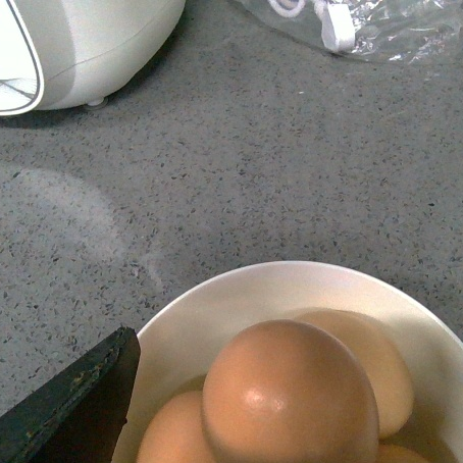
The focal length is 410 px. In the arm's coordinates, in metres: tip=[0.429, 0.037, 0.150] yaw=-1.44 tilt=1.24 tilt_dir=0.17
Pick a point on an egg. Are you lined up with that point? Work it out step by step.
Egg: at (292, 423)
Where the gripper would land if lowered straight down: (293, 340)
Gap right in the picture ≈ -0.001 m
Gap up in the picture ≈ -0.023 m
Picture right, in the arm's axes = (cos(yaw), sin(yaw)) = (cos(-1.44), sin(-1.44)) = (0.130, -0.991)
Picture up, in the arm's axes = (-sin(yaw), cos(yaw)) = (0.991, 0.130)
Move = gap right × picture right + gap up × picture up = -0.001 × (0.130, -0.991) + (-0.023) × (0.991, 0.130) = (-0.023, -0.002) m
Target = tip + move = (0.429, 0.037) + (-0.023, -0.002) = (0.406, 0.035) m
Distance to move = √((-0.023)² + (-0.002)²) = 0.023 m
Lined up (within 0.02 m)? 0.023 ≥ 0.02, so no
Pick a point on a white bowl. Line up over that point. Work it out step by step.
White bowl: at (185, 337)
Where the gripper would land if lowered straight down: (293, 340)
Gap right in the picture ≈ -0.038 m
Gap up in the picture ≈ 0.020 m
Picture right, in the arm's axes = (cos(yaw), sin(yaw)) = (cos(-1.44), sin(-1.44)) = (0.130, -0.991)
Picture up, in the arm's axes = (-sin(yaw), cos(yaw)) = (0.991, 0.130)
Move = gap right × picture right + gap up × picture up = -0.038 × (0.130, -0.991) + 0.020 × (0.991, 0.130) = (0.015, 0.040) m
Target = tip + move = (0.429, 0.037) + (0.015, 0.040) = (0.444, 0.077) m
Distance to move = √(0.015² + 0.040²) = 0.043 m
Lined up to begin with (within 0.02 m)? 0.043 ≥ 0.02, so no
